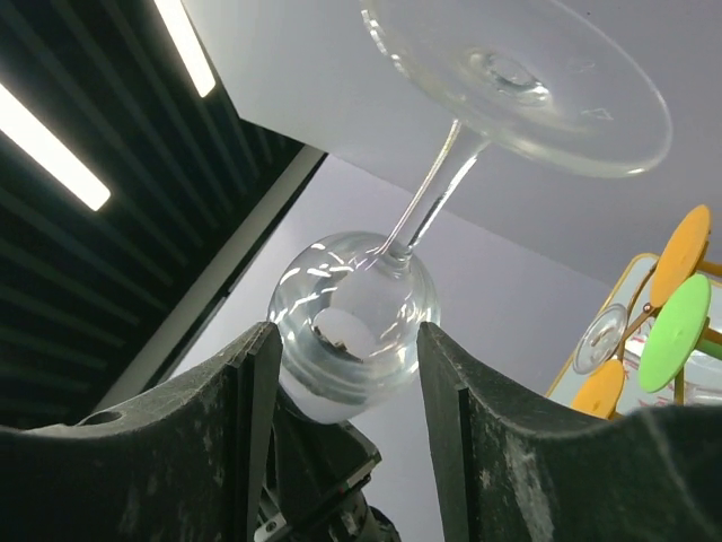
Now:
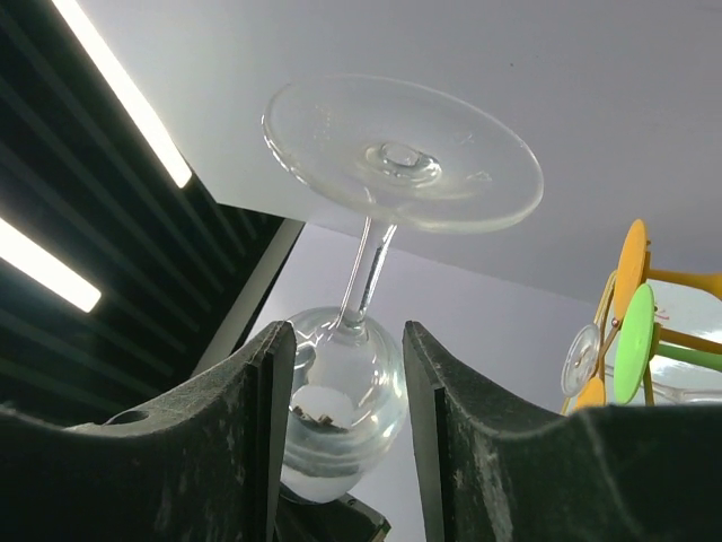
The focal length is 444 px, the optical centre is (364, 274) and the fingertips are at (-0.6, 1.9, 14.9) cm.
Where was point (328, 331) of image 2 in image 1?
[372, 257]
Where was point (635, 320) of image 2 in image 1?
[679, 310]
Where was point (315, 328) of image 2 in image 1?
[357, 252]
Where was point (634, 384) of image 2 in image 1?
[669, 374]
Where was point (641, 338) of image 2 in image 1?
[683, 329]
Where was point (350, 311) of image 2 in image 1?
[398, 242]
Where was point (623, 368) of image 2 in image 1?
[653, 356]
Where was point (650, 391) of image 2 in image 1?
[682, 384]
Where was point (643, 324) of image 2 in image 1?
[690, 316]
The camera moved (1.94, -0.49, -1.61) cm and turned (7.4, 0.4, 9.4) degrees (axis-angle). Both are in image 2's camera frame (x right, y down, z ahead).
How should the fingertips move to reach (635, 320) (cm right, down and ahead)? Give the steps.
Same point in image 1: (679, 310)
Lens distortion: small
Corrected for the turn = (679, 310) rotated by (-7.4, -0.4, -9.4) degrees = (684, 315)
Disparity in x = 684 − 635 = 49 px
Pixels from centre = 684 − 364 = 320 px
Depth = (focal length × move right − pixels from centre × move ahead) / disparity = (444 × 1.94 − 320 × (-1.61)) / 49 = (861.36 − (-515.2)) / 49 = 1376.56 / 49 = 28.1 cm
Right of the camera ≈ 17.4 cm
Down from the camera ≈ 2.9 cm
From the fingertips = (right, down, depth) − fingertips = (17.4, 2.9, 28.1) − (-0.6, 1.9, 14.9) = (18.0, 1.0, 13.2) cm
Between the fingers? no
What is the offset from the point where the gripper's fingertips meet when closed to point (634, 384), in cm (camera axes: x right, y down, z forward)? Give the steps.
Same point in image 1: (669, 374)
Lens distortion: small
Corrected for the turn = (669, 374) rotated by (-7.4, -0.4, -9.4) degrees = (691, 382)
Disparity in x = 691 − 634 = 57 px
Pixels from centre = 691 − 364 = 327 px
Depth = (focal length × move right − pixels from centre × move ahead) / disparity = (444 × 1.94 − 327 × (-1.61)) / 57 = (861.36 − (-526.47)) / 57 = 1387.83 / 57 = 24.3 cm
Right of the camera ≈ 15.0 cm
Down from the camera ≈ 6.1 cm
From the fingertips = (right, down, depth) − fingertips = (15.0, 6.1, 24.3) − (-0.6, 1.9, 14.9) = (15.6, 4.2, 9.4) cm
Between the fingers? no
